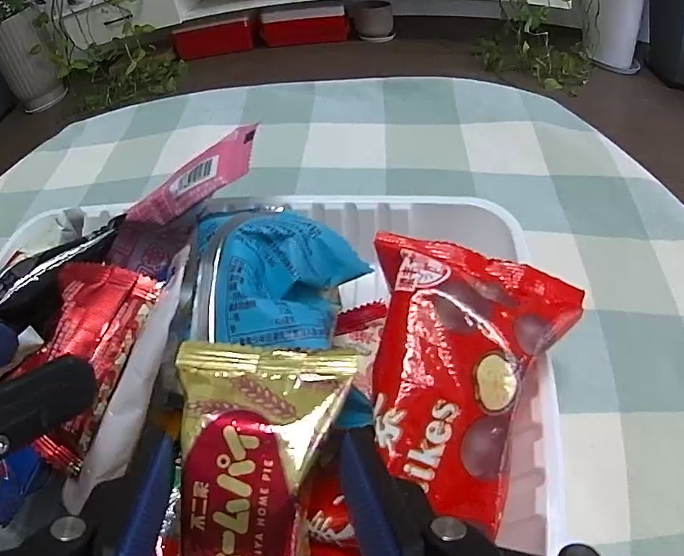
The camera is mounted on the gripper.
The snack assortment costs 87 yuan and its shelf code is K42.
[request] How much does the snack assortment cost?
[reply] 87 yuan
[request] What's the distance from my viewpoint to the red chocolate ball bag at x=468, y=358, in m? Roughly is fine.
[reply] roughly 0.12 meters
[request] Estimate how far from the lens the desk at x=636, y=221 is. Use m. Roughly is fine.
[reply] roughly 0.23 meters
[request] Distance of pixel x=205, y=464 from the lens, in m? Roughly is fine.
[reply] roughly 0.10 meters
[request] Relative to the camera, is pixel x=215, y=43 nearer than the gold pie pack at x=254, y=480? Write 1 for yes and 0 for no.
[reply] 0
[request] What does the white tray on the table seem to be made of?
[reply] It seems to be made of plastic.
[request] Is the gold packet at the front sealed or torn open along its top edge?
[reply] Sealed
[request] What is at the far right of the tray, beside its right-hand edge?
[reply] A red snack packet
